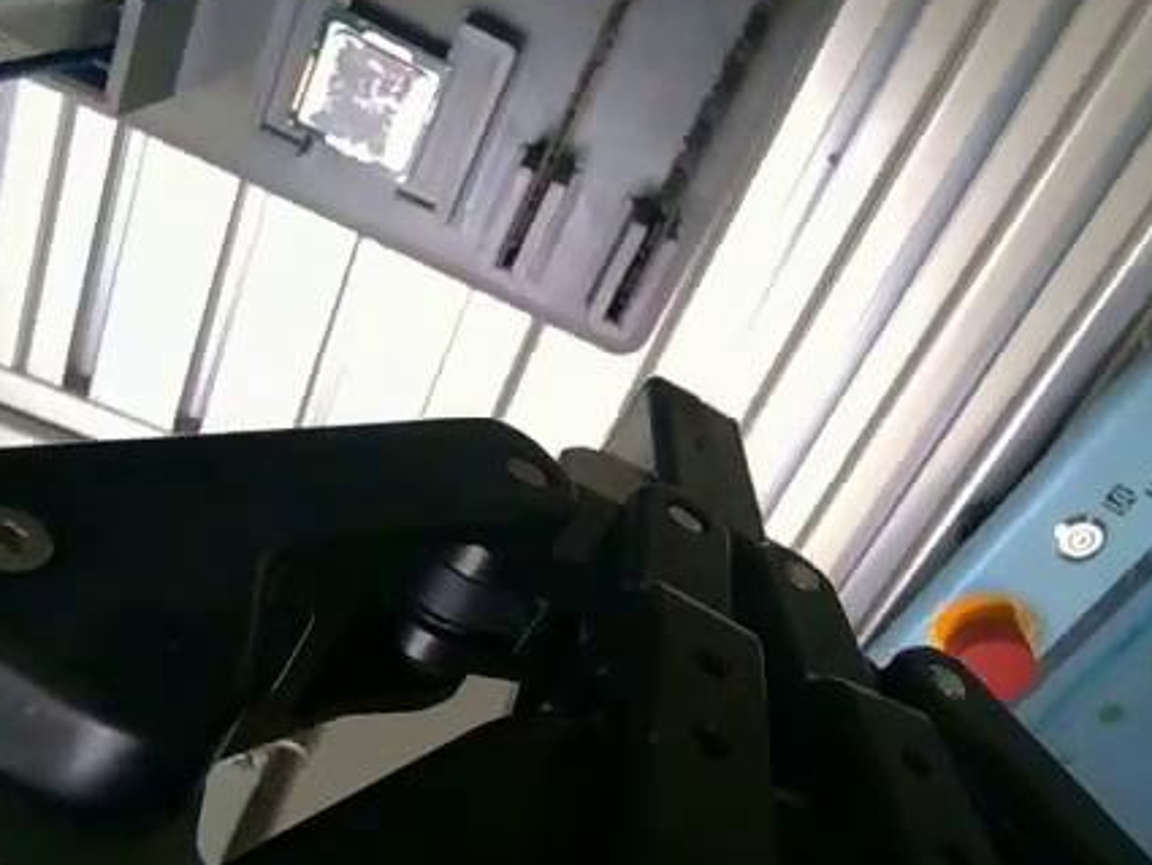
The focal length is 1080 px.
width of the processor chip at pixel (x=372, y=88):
3.6 cm
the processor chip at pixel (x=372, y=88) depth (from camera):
30.3 cm
